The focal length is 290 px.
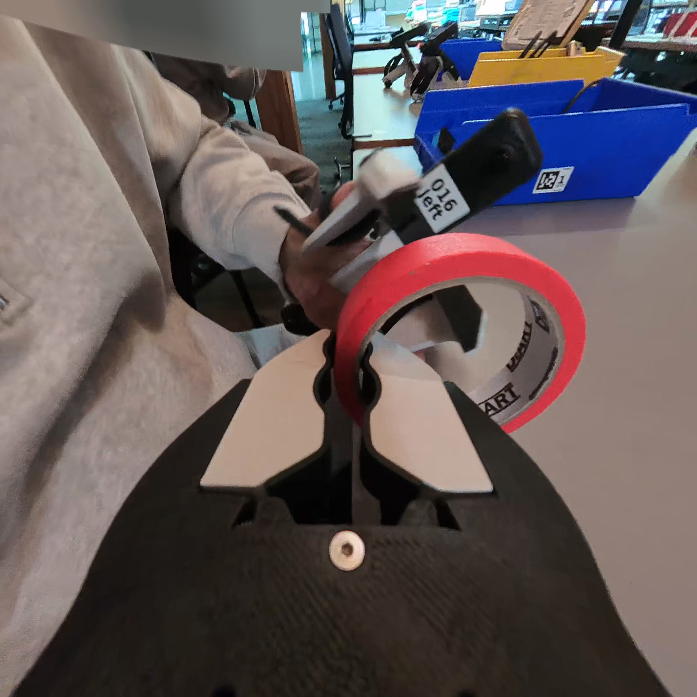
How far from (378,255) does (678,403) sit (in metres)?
0.229

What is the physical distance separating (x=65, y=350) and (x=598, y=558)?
29.0 centimetres

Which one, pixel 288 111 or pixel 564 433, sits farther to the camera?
pixel 288 111

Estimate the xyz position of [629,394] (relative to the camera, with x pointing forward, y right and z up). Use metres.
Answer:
(0.207, 0.199, -0.032)

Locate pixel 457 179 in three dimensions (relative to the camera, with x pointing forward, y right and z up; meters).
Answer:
(0.203, 0.075, 0.117)

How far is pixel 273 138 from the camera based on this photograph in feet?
3.552

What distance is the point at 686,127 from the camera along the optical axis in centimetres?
33.3

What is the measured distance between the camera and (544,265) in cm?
9.5

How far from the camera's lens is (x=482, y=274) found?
0.312 ft

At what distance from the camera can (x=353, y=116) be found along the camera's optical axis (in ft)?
2.660

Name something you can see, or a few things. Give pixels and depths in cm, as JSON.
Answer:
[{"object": "grey table", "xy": [622, 301], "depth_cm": 26.9}, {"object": "yellow bin", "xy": [528, 68], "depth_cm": 64.1}]

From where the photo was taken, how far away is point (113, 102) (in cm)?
20.2

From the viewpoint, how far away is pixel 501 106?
0.484 m

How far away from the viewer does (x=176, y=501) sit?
0.061 m

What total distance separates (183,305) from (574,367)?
1.064 ft

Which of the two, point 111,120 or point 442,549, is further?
point 111,120

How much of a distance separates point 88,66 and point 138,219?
3.58 inches
